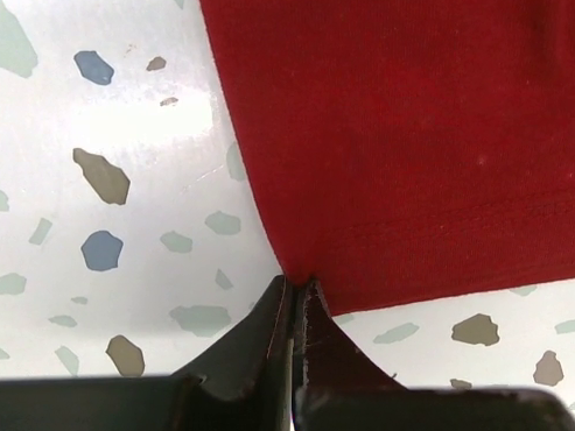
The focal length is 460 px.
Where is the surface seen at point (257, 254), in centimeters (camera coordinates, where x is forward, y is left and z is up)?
(14.7, 0.9, -1.2)

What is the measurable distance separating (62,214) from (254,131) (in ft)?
0.211

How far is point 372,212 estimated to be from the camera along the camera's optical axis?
135mm

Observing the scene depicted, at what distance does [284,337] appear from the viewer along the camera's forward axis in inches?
3.75

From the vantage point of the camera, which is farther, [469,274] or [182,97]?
[469,274]

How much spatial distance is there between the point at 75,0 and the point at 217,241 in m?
0.074

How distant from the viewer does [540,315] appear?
16.0 centimetres

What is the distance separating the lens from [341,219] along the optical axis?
13.6 centimetres

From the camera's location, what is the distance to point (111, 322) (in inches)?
6.30

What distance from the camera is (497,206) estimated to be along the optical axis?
133 millimetres

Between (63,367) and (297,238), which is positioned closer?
(297,238)

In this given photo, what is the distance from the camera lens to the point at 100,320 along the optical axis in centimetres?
16.0

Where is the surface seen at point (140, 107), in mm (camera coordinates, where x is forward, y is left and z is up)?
(124, 39, 29)

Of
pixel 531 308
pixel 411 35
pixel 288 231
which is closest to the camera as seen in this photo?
pixel 411 35

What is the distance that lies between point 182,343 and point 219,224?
52mm

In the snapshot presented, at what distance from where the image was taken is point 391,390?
3.3 cm

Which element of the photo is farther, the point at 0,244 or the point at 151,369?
the point at 151,369

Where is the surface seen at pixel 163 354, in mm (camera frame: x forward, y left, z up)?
(167, 44, -50)

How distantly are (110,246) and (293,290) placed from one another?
6.0cm

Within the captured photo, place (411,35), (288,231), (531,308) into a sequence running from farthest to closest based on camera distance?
(531,308) → (288,231) → (411,35)

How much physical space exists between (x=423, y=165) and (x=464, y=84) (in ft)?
0.080

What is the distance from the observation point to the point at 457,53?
0.371 feet

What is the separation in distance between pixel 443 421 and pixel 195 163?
111mm
